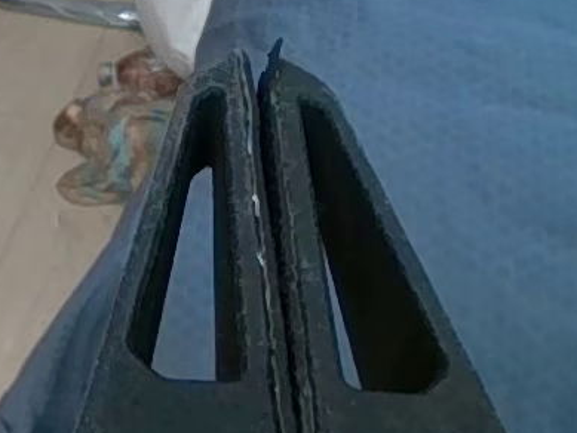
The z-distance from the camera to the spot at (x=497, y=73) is 0.420 m.
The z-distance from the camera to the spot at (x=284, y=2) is 0.456 m.
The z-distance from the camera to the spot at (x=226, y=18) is 0.481 m.
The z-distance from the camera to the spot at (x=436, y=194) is 0.375 m.
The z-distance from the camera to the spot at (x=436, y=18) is 0.442 m.
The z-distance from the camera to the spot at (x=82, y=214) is 0.982 m.
